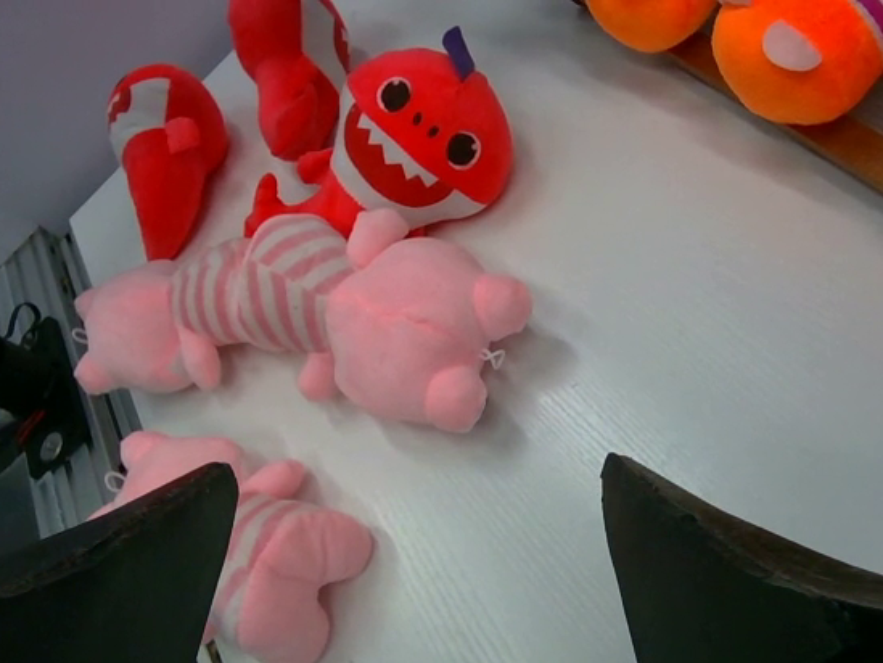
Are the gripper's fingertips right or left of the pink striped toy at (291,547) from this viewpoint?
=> Right.
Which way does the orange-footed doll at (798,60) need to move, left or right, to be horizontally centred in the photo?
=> Left.
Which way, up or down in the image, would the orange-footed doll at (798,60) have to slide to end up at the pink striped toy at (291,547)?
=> Down.
